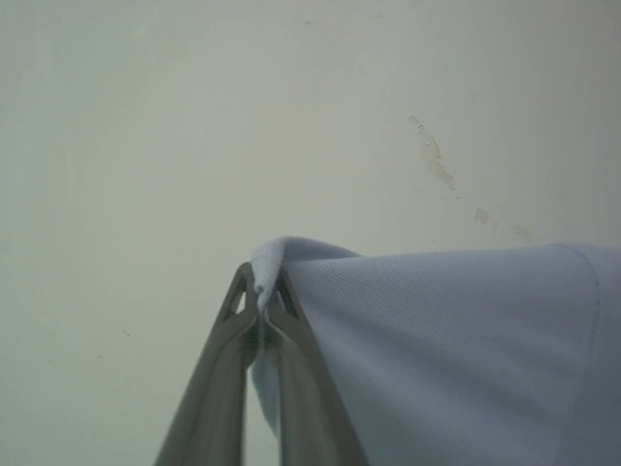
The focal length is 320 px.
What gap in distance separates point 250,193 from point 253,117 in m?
0.084

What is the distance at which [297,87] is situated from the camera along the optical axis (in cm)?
34.4

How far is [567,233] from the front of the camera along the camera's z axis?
34.9 centimetres

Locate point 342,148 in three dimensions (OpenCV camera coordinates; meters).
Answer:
(0.033, -0.089, 0.343)

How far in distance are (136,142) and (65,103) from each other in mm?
90

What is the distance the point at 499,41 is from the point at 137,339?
0.510m

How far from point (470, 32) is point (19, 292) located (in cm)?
56.7

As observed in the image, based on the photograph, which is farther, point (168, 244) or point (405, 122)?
point (405, 122)

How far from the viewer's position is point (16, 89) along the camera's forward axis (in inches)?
11.88

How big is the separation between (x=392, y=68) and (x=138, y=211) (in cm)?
31.5

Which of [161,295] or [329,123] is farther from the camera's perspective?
[329,123]

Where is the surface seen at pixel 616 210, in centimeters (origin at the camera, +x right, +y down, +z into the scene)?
(31.7, -2.4, 35.7)

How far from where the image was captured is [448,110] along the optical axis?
0.360 metres

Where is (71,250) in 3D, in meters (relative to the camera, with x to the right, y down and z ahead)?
(-0.239, 0.018, 0.292)

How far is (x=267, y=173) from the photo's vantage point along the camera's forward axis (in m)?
0.328

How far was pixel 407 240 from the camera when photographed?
33.3 cm

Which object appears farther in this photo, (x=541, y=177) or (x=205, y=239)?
(x=541, y=177)

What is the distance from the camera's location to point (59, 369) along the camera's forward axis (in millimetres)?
279

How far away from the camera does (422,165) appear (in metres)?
0.348

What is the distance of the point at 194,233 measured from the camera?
0.310m

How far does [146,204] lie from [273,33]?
0.233 m
